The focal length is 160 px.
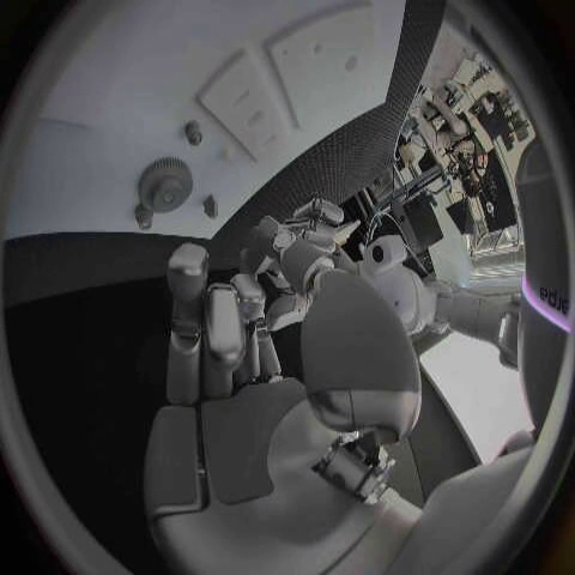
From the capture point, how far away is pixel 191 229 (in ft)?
0.80

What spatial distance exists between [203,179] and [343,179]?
1.220 ft

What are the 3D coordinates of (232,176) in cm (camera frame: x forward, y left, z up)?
(20.0, 7.0, 12.4)

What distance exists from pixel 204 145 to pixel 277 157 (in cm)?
11.1

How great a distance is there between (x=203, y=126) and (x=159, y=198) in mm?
72

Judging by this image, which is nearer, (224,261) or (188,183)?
(188,183)

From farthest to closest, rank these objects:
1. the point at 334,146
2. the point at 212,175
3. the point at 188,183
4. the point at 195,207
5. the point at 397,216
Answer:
1. the point at 397,216
2. the point at 334,146
3. the point at 195,207
4. the point at 212,175
5. the point at 188,183

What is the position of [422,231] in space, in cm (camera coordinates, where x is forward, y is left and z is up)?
(84.8, -96.6, 30.7)

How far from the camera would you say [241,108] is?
0.367 feet

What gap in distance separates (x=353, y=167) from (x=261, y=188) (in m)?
0.26

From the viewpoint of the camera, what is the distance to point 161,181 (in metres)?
0.12

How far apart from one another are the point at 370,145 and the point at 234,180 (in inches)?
12.31

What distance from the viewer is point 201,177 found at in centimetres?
16.9

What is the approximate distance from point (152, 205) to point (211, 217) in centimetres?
8.6

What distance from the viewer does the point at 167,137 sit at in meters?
0.10

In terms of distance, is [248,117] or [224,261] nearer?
[248,117]

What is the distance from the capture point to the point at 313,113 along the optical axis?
15.8cm

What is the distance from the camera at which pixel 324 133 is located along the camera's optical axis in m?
0.20

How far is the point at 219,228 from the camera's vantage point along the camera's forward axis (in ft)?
0.99

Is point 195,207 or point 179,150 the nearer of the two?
point 179,150

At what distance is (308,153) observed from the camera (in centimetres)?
23.8

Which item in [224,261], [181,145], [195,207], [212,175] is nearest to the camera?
[181,145]

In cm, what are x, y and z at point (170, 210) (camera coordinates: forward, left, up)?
(15.1, 12.8, 7.1)
